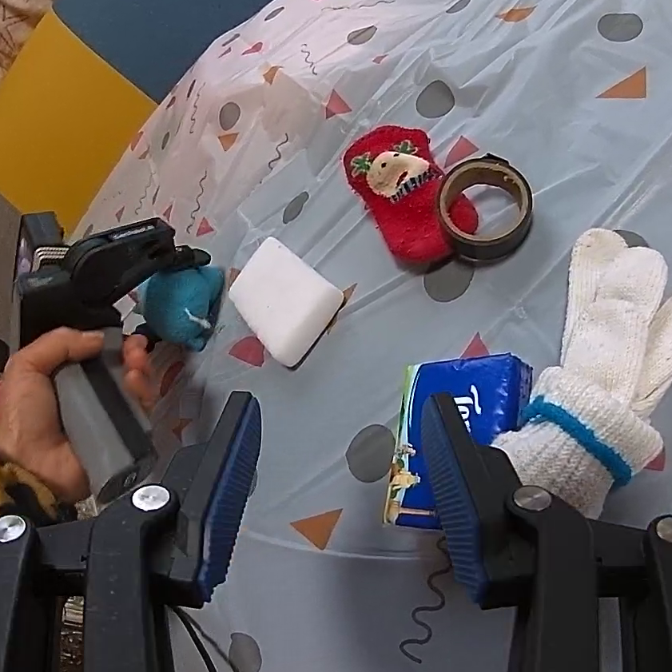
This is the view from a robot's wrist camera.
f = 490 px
between the white sponge block and the blue tissue pack which is further from camera
Answer in a sentence.
Answer: Of the white sponge block and the blue tissue pack, the one farther from the camera is the white sponge block.
With the gripper opened to 4 inches, will the white sponge block fit between the fingers?
Answer: Yes
What's the as-the-crow-flies distance from the blue tissue pack seen at 491,387 to the blue plush toy seen at 180,304? Answer in a sentence.
Answer: The Euclidean distance from the blue tissue pack seen at 491,387 to the blue plush toy seen at 180,304 measures 10.3 inches.
